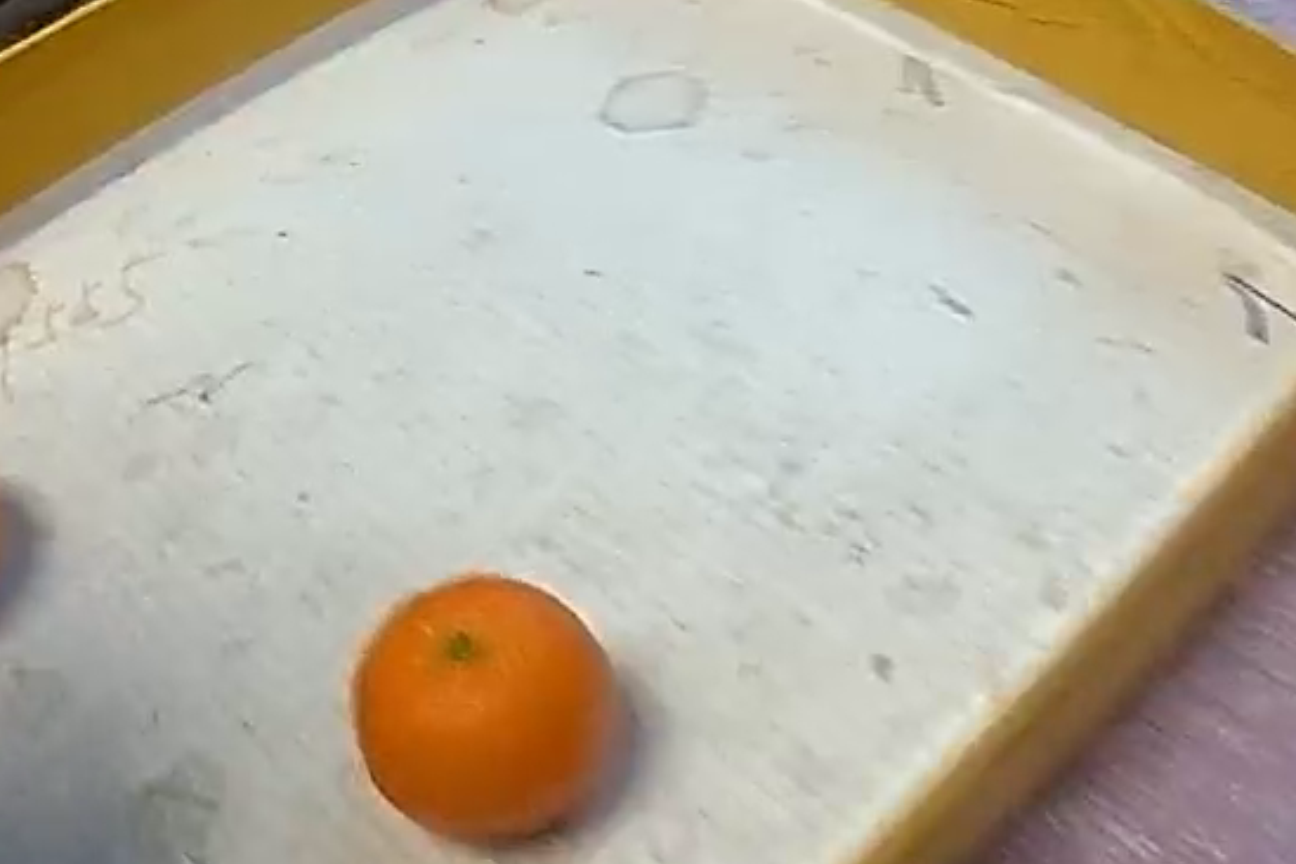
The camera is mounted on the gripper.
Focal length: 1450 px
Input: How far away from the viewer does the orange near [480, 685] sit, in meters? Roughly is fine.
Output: 0.18 meters from the camera.
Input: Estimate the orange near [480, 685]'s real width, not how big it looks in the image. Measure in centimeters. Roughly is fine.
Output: Around 3 centimeters, I'd say.
